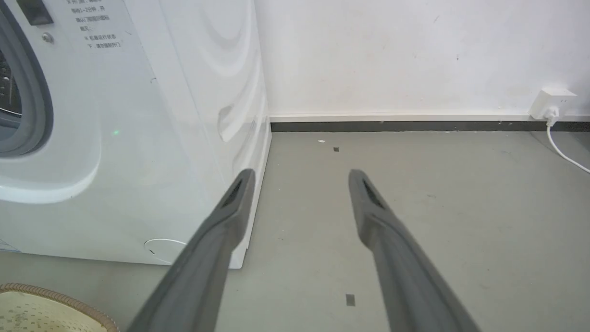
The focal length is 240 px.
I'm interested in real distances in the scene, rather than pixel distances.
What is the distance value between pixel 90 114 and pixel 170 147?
100mm

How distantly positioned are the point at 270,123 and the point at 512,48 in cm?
74.5

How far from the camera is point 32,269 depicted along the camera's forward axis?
51.9 cm

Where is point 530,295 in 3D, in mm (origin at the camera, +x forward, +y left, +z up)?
(428, -451, -249)

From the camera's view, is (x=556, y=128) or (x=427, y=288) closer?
(x=427, y=288)

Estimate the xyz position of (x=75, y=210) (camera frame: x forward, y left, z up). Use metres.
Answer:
(0.362, 0.344, -0.070)

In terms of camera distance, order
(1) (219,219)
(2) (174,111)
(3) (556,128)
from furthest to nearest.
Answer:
1. (3) (556,128)
2. (2) (174,111)
3. (1) (219,219)

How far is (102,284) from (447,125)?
3.418 feet

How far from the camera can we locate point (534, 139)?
2.471ft

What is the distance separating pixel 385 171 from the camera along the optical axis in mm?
693

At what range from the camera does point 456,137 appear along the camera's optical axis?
78.3 cm

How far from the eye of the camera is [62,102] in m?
0.25

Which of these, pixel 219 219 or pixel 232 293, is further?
pixel 232 293

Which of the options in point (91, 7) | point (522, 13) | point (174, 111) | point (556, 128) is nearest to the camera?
point (91, 7)

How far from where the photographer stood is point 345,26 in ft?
2.04

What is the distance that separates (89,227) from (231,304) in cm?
28.8

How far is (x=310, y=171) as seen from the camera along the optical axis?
71.2cm

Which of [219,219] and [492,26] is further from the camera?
[492,26]

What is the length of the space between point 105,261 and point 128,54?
0.54 metres

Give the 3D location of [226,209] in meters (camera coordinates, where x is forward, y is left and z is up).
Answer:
(0.086, 0.025, -0.016)

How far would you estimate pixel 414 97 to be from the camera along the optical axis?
73.9 cm

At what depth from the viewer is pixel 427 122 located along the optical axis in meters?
0.78

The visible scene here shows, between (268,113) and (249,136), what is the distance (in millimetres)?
281
